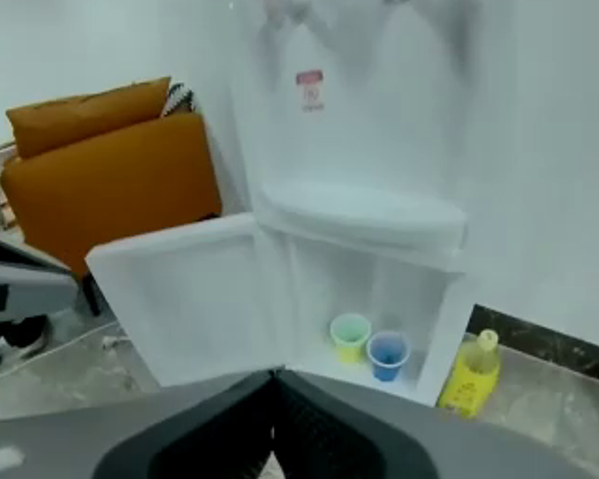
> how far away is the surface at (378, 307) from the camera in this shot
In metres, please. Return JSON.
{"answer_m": 0.625}
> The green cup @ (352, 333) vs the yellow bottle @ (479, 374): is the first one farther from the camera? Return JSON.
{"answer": true}
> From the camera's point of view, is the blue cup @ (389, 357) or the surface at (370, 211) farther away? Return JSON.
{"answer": "blue cup @ (389, 357)"}
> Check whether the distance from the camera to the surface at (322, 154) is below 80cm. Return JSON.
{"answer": true}
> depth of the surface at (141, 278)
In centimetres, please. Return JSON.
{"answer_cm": 45.9}
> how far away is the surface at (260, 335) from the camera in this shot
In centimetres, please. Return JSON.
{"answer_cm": 57.9}
